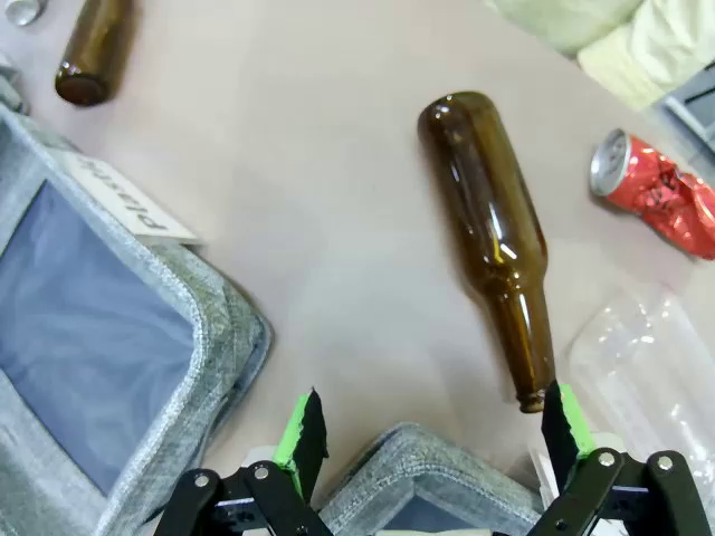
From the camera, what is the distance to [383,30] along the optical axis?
0.28 metres

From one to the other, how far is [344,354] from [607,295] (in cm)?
18.5

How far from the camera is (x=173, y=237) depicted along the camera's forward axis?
0.23 metres

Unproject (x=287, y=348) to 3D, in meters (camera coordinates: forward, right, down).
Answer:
(0.246, -0.039, 0.042)

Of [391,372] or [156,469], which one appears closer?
[156,469]

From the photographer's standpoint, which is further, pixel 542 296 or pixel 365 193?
pixel 365 193

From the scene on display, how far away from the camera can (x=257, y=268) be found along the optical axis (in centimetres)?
25.4

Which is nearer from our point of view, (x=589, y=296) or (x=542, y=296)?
(x=542, y=296)

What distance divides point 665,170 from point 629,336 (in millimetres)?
119

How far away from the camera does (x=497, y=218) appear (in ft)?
0.69

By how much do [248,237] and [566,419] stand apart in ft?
0.70

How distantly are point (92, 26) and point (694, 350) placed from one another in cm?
55.7

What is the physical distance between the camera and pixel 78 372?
0.795 ft

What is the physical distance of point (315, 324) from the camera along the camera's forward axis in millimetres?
248

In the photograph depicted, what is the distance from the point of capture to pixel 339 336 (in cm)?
24.7

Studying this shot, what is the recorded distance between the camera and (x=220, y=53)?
0.920 feet

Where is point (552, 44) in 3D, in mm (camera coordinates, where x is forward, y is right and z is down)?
(315, 195, -229)
